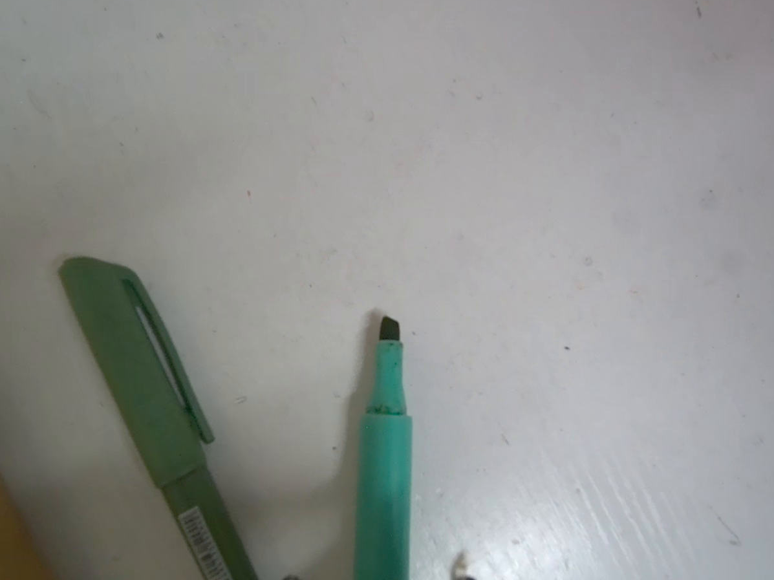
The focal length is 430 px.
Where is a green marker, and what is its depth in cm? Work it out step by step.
Location: (381, 507)
Edge pixels: (356, 530), (410, 532)
Apparent size = √((410 − 356)² + (532 − 530)²) = 54 px
Actual size ≈ 1.4 cm
Depth = focal length × actual size / apparent size = 430 × 1.4 / 54 = 11.1 cm
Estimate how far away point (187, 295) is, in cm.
12.0
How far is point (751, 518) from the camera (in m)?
0.145
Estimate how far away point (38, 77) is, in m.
0.120
